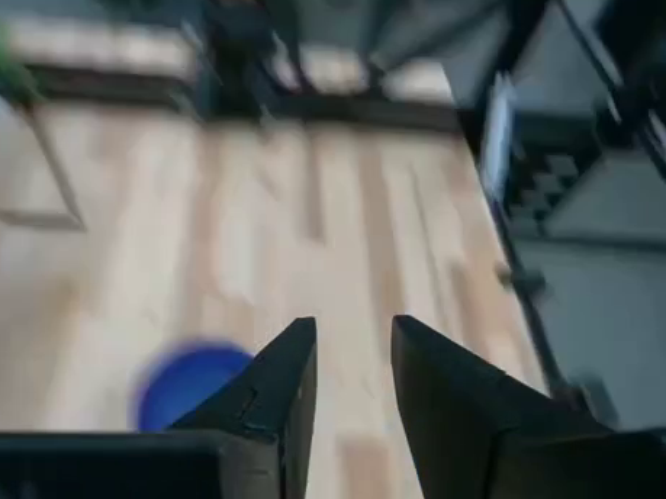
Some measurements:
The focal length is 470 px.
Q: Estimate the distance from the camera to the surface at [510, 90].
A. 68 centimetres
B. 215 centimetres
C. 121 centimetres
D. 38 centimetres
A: A. 68 centimetres
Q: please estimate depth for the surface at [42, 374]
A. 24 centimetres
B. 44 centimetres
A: B. 44 centimetres
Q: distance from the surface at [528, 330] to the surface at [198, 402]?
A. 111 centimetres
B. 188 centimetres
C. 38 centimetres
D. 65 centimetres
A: C. 38 centimetres
